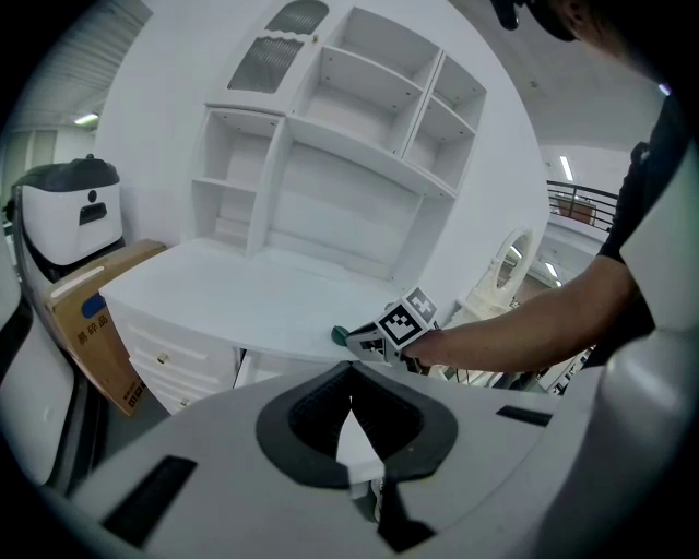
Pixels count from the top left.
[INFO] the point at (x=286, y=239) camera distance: 29.8 inches
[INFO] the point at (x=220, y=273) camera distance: 16.5 inches
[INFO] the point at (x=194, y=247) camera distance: 18.8 inches
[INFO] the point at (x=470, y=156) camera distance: 19.6 inches
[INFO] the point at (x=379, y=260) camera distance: 35.5 inches
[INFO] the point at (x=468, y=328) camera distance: 8.8 inches
